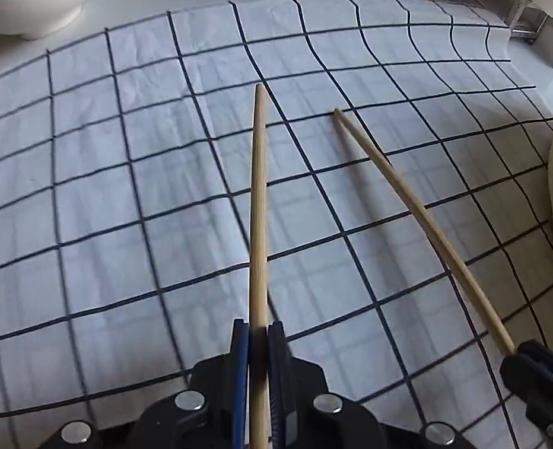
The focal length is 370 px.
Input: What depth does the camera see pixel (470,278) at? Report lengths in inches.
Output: About 5.8in from the camera.
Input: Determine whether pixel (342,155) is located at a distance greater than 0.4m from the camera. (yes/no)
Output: no
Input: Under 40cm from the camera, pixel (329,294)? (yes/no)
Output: yes
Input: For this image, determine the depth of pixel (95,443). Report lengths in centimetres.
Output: Maybe 6.0cm.
